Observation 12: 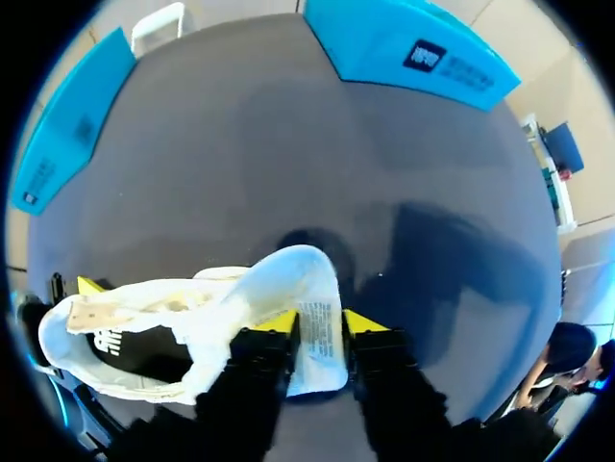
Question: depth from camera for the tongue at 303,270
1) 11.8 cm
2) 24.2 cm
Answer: 1) 11.8 cm

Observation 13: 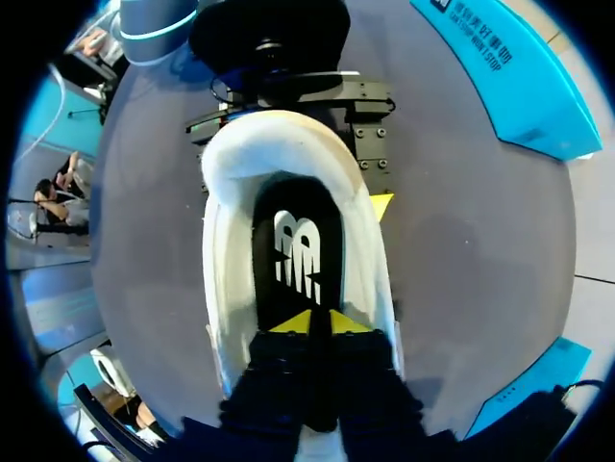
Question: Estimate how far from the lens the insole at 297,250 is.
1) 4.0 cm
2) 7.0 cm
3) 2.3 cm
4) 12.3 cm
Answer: 4) 12.3 cm

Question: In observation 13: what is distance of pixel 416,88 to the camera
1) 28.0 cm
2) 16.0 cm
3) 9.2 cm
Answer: 2) 16.0 cm

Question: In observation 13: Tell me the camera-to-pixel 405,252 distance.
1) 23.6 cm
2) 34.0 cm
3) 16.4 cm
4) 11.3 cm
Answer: 3) 16.4 cm

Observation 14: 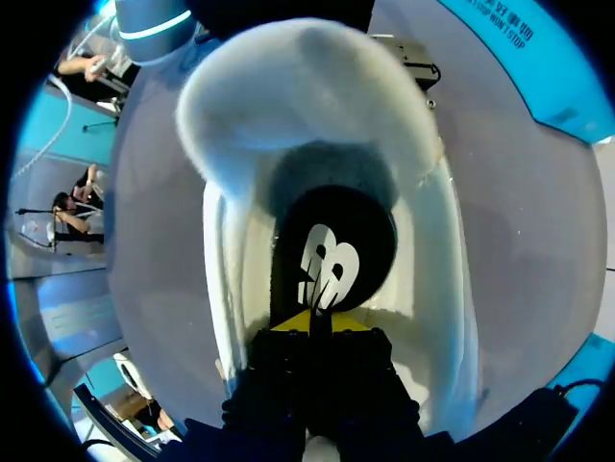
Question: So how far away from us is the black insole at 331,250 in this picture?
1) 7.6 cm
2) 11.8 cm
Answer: 2) 11.8 cm

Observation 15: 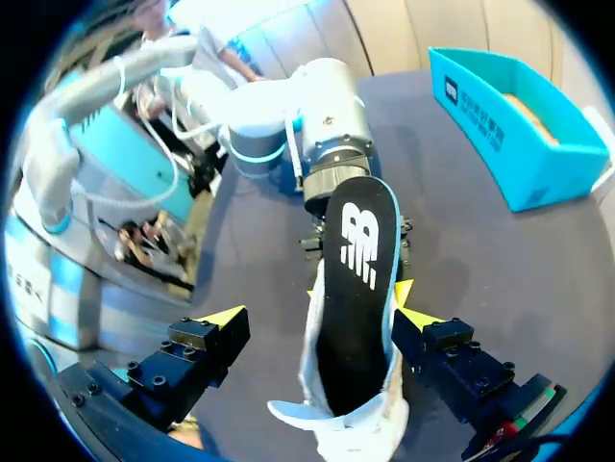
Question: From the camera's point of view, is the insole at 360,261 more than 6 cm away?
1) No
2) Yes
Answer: 2) Yes

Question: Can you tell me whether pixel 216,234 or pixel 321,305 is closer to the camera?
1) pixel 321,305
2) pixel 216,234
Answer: 1) pixel 321,305

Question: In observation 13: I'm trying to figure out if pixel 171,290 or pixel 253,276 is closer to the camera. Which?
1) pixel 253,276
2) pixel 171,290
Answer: 1) pixel 253,276

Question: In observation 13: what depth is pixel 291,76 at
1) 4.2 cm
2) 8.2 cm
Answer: 2) 8.2 cm

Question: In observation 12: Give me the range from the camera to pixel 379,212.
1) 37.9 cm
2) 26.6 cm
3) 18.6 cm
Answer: 3) 18.6 cm

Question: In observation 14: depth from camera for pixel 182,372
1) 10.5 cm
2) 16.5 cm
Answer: 2) 16.5 cm

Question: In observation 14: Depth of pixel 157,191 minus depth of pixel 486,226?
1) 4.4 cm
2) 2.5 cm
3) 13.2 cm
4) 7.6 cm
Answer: 1) 4.4 cm

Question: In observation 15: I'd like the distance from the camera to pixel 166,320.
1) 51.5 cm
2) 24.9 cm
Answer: 1) 51.5 cm

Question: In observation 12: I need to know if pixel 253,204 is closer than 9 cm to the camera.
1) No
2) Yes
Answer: 1) No

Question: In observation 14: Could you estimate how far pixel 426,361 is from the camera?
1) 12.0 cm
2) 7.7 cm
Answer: 1) 12.0 cm

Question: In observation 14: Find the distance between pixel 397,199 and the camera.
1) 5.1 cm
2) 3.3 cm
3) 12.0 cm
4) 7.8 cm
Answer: 3) 12.0 cm

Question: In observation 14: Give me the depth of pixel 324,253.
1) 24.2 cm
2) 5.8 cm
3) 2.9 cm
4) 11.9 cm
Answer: 4) 11.9 cm

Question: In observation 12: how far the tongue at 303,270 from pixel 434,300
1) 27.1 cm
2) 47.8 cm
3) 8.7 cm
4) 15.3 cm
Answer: 4) 15.3 cm

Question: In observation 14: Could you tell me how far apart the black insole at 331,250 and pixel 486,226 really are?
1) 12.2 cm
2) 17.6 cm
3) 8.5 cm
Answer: 1) 12.2 cm

